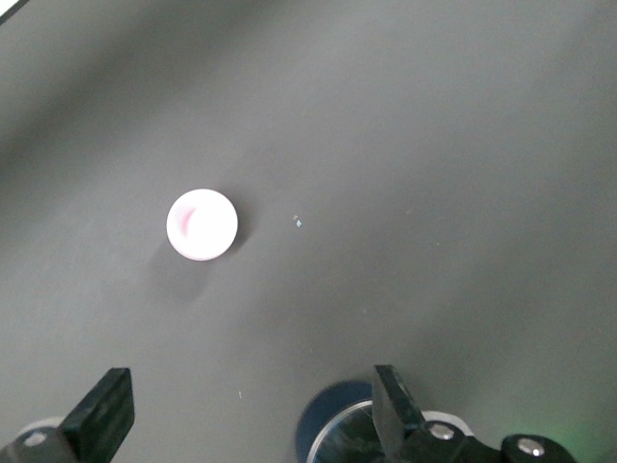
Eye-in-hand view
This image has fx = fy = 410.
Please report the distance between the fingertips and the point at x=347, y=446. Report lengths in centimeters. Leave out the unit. 39.7
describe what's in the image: A robot gripper's two dark fingers at the bottom edge over a plain grey surface, with a round white object, a dark round object partly behind the right finger, and a few tiny specks.
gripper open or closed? open
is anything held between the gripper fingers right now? no, nothing held
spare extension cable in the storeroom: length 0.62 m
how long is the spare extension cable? 0.62 m
